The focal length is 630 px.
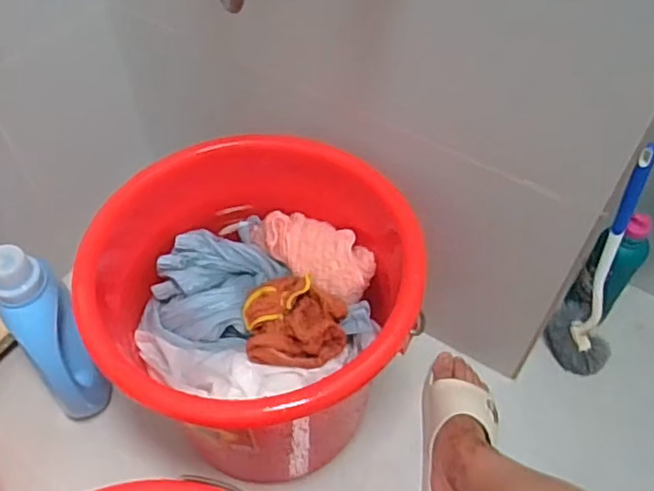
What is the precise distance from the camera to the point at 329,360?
0.683m

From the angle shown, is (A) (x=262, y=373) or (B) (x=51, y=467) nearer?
(A) (x=262, y=373)

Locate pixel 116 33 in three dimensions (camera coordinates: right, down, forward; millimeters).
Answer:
(-275, -276, 826)

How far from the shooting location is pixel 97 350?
579 mm

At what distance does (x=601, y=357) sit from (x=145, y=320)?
65.8 centimetres

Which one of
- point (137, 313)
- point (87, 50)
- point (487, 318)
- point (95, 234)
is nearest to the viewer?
point (95, 234)

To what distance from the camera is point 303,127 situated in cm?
83.8

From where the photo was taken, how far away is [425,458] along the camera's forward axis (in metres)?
0.846

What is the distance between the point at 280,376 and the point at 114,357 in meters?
0.178

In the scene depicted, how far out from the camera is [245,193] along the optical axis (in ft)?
2.562

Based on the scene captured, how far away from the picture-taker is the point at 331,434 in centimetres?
84.3

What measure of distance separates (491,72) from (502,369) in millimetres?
505

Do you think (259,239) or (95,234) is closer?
(95,234)

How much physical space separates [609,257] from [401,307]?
0.366 meters

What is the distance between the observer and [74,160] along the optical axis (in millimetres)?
859

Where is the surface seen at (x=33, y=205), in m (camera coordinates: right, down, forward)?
(-0.395, -0.053, 0.842)

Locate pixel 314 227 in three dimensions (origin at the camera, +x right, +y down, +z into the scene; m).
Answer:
(-0.016, -0.022, 0.761)

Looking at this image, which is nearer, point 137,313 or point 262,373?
point 262,373

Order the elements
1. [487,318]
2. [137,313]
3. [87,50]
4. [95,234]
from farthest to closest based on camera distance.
[487,318], [87,50], [137,313], [95,234]

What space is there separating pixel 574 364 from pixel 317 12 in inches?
24.17

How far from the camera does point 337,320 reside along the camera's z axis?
69.1 cm

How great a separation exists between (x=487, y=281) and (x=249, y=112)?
0.413 metres

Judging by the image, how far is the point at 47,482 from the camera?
84.6 centimetres
